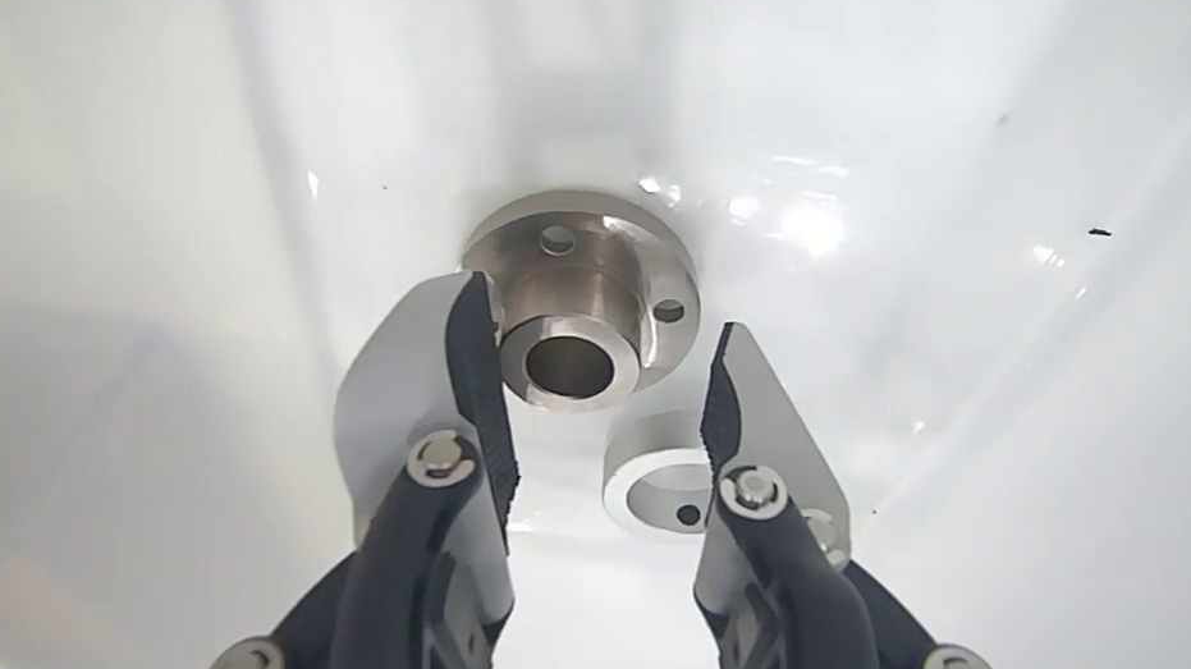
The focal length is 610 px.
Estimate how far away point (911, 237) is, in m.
0.132
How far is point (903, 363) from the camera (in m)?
0.158
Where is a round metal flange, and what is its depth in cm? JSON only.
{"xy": [592, 283], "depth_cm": 12.6}
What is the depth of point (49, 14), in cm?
10.7
